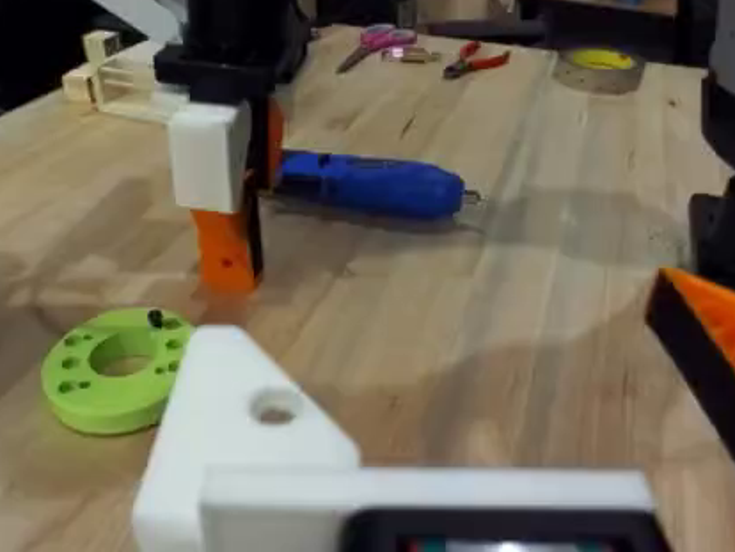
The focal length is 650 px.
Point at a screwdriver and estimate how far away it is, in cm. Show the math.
Pixel: (379, 187)
Edge pixels: (376, 213), (381, 158)
Size in the image = sqrt((381 - 376)**2 + (213 - 158)**2) = 55 px
Real size ~ 4.5 cm
Depth = focal length * real size / size in the image = 650 * 4.5 / 55 = 53.2 cm
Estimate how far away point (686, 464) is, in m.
0.34
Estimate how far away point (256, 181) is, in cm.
40.9
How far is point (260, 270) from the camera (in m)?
0.46
